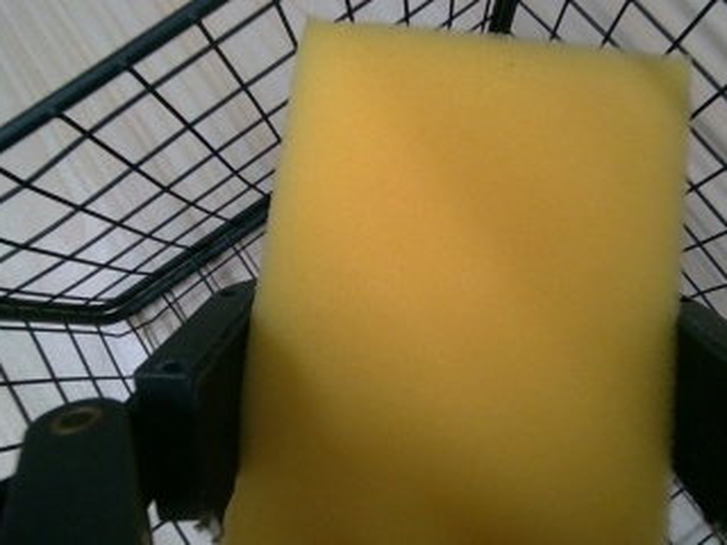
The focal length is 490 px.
1. Check: the surface at (228, 130) nearer than 10 cm to camera? Return a boolean.
false
2. How far does the camera sit from the surface at (441, 378)?
7.7 cm
3. Find the distance between the surface at (519, 448) and the camera.
7.5 cm
